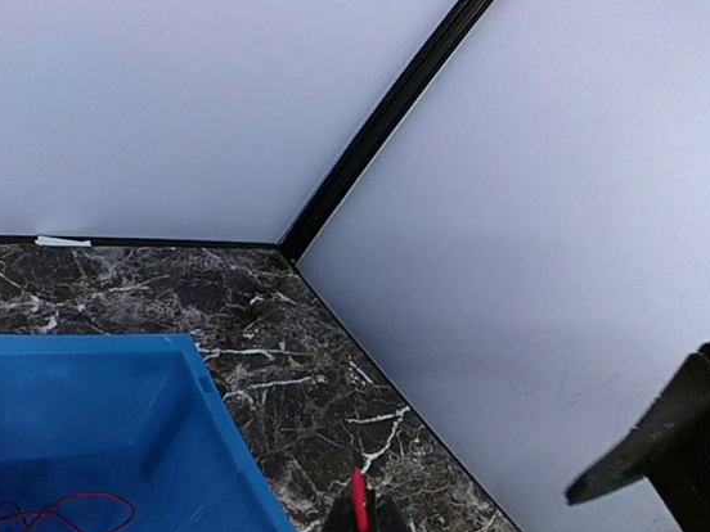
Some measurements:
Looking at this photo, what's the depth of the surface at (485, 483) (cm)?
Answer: 54.9 centimeters
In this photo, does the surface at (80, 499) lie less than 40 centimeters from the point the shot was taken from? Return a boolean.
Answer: true
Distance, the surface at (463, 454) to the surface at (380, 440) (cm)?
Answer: 19.2 centimeters
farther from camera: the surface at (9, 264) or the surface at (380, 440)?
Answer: the surface at (380, 440)
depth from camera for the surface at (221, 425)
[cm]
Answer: 20.9 centimeters
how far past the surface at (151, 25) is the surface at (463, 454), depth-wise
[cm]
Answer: 24.6 centimeters
